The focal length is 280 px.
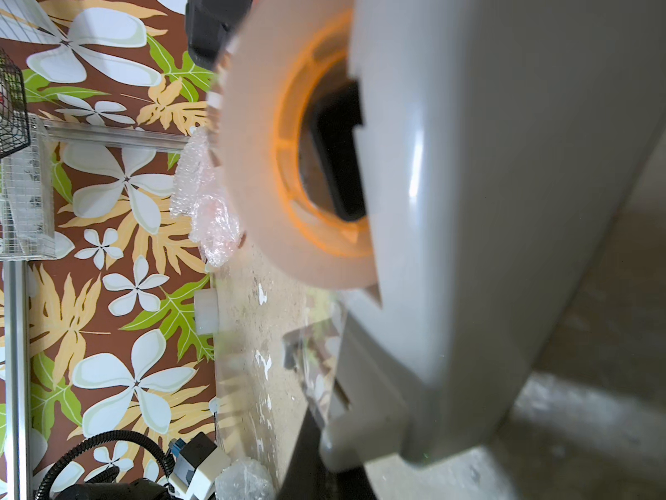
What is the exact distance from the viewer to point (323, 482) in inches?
2.41

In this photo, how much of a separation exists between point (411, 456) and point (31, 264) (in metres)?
0.917

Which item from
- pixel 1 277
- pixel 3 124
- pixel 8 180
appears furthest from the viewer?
pixel 1 277

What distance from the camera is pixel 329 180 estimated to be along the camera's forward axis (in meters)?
0.045

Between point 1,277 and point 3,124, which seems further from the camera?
point 1,277

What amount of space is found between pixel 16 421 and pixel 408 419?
0.939m

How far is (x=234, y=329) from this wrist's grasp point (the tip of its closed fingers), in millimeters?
370

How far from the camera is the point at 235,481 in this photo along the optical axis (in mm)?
256

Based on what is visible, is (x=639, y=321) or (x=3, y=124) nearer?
(x=639, y=321)

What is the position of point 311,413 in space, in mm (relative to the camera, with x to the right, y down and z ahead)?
(-6, 42, 78)

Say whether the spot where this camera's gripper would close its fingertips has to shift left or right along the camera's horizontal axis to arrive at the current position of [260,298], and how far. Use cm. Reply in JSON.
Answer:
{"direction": "left", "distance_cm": 7.1}

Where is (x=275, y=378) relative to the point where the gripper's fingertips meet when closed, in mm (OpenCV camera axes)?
(-50, 58, 156)

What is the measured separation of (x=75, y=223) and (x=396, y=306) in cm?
90.3

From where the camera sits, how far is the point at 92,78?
0.508 m

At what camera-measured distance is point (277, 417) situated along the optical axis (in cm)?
25.1

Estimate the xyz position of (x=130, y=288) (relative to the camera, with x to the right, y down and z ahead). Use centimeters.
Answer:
(-53.9, 9.4, 72.3)

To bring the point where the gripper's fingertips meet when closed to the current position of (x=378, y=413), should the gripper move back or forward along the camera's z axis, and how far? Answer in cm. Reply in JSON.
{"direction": "back", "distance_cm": 3.1}

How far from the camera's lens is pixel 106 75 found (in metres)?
0.504

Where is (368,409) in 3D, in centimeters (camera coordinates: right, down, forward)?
(0.8, 3.4, 6.5)

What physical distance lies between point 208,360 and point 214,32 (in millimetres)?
819

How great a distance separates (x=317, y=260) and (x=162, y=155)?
2.976 feet

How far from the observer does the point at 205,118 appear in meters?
0.695

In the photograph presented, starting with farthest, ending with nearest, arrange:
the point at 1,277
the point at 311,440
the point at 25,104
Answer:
the point at 1,277 > the point at 25,104 > the point at 311,440

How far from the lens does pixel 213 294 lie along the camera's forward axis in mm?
635

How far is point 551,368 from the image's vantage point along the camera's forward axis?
63 mm

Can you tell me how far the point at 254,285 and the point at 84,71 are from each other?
526 mm

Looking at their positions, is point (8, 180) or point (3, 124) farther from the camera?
point (8, 180)
